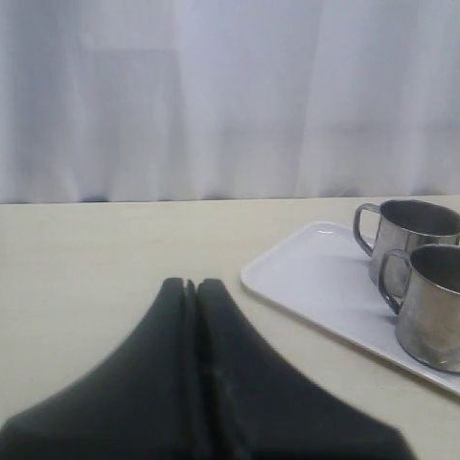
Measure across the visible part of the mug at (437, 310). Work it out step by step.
Real span ≈ 11.0 cm
Edges: (424, 363), (454, 246)
Apparent span = √((454 - 424)² + (363 - 246)²) = 121 px
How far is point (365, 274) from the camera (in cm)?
54.0
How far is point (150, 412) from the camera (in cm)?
5.9
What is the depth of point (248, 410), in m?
0.061
